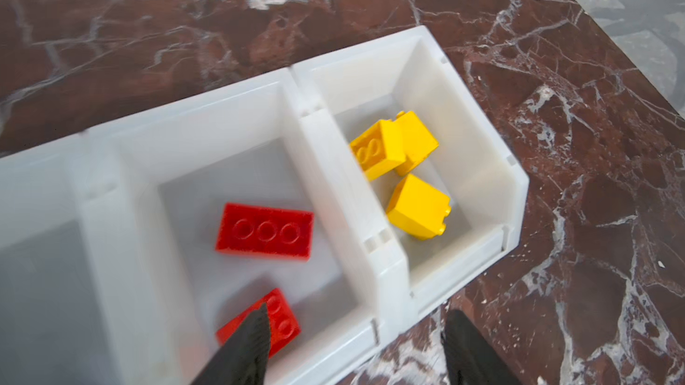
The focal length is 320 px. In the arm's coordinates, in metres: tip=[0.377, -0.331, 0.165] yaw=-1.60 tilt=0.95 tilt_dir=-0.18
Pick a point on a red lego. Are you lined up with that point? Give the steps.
Red lego: at (257, 232)
Going straight down, the gripper lands at: (310, 323)
Gap right in the picture ≈ -0.043 m
Gap up in the picture ≈ 0.055 m
Picture right, in the arm's axes = (cos(yaw), sin(yaw)) = (cos(-1.60), sin(-1.60)) = (-0.029, -1.000)
Picture up, in the arm's axes = (-sin(yaw), cos(yaw)) = (1.000, -0.029)
Move = gap right × picture right + gap up × picture up = -0.043 × (-0.029, -1.000) + 0.055 × (1.000, -0.029) = (0.056, 0.041) m
Goal = tip + move = (0.377, -0.331) + (0.056, 0.041) = (0.433, -0.290) m
Length of the move = √(0.056² + 0.041²) = 0.069 m
Lined up (within 0.02 m)? 0.069 ≥ 0.02, so no
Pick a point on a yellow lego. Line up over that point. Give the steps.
Yellow lego: at (418, 209)
Going straight down, the gripper lands at: (310, 323)
Gap right in the picture ≈ 0.076 m
Gap up in the picture ≈ 0.073 m
Picture right, in the arm's axes = (cos(yaw), sin(yaw)) = (cos(-1.60), sin(-1.60)) = (-0.029, -1.000)
Picture up, in the arm's axes = (-sin(yaw), cos(yaw)) = (1.000, -0.029)
Move = gap right × picture right + gap up × picture up = 0.076 × (-0.029, -1.000) + 0.073 × (1.000, -0.029) = (0.071, -0.078) m
Goal = tip + move = (0.377, -0.331) + (0.071, -0.078) = (0.448, -0.409) m
Length of the move = √(0.071² + (-0.078)²) = 0.105 m
Lined up before moving (within 0.02 m)? 0.105 ≥ 0.02, so no
